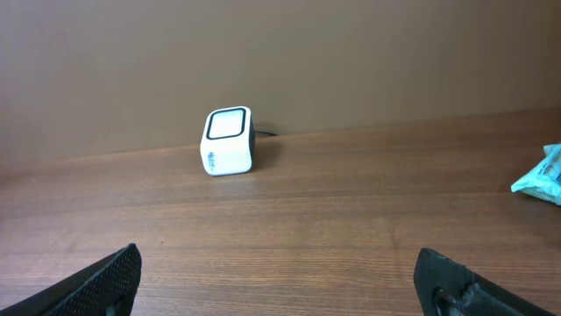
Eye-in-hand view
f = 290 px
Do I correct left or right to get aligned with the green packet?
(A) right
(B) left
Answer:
A
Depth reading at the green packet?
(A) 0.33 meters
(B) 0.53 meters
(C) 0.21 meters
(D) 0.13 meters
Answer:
A
